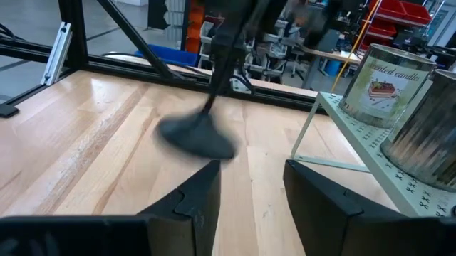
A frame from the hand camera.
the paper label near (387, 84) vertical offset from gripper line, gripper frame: 11 mm up
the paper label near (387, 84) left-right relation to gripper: right
